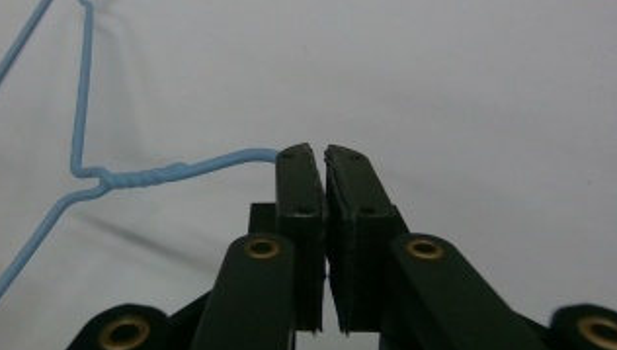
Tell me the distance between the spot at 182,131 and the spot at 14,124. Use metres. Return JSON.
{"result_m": 0.087}
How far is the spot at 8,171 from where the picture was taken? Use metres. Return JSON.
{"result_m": 0.189}
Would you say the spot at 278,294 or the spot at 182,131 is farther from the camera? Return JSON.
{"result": "spot at 182,131"}
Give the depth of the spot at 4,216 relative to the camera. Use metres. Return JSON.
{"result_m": 0.178}
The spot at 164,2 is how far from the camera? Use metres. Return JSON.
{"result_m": 0.251}
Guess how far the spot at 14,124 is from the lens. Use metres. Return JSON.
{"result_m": 0.203}
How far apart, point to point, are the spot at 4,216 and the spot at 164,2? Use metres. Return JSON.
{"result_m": 0.151}
